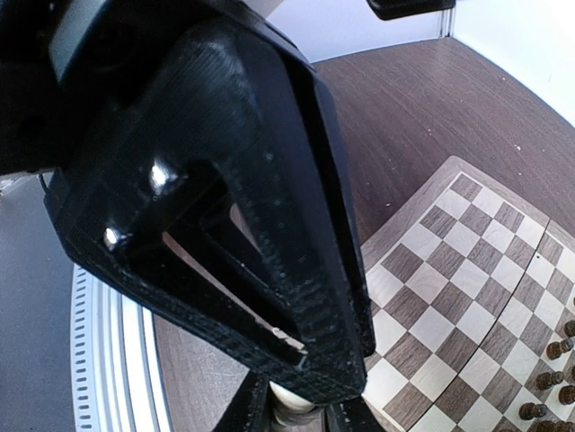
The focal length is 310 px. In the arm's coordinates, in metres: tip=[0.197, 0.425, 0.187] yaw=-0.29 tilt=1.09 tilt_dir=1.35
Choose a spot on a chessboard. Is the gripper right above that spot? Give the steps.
Chessboard: at (470, 269)
Going straight down, the gripper lands at: (296, 376)
Gap right in the image ≈ 0.143 m
Gap up in the image ≈ 0.096 m
Image right, in the arm's axes = (cos(yaw), sin(yaw)) = (cos(-0.29), sin(-0.29)) = (0.958, -0.286)
Image up, in the arm's axes = (-sin(yaw), cos(yaw)) = (0.286, 0.958)
Move = gap right * image right + gap up * image up = 0.143 * (0.958, -0.286) + 0.096 * (0.286, 0.958) = (0.164, 0.051) m
New position = tip + move = (0.197, 0.425) + (0.164, 0.051) = (0.361, 0.476) m
Distance to move = sqrt(0.164^2 + 0.051^2) = 0.172 m
Lined up (within 0.02 m)? 0.172 >= 0.02, so no
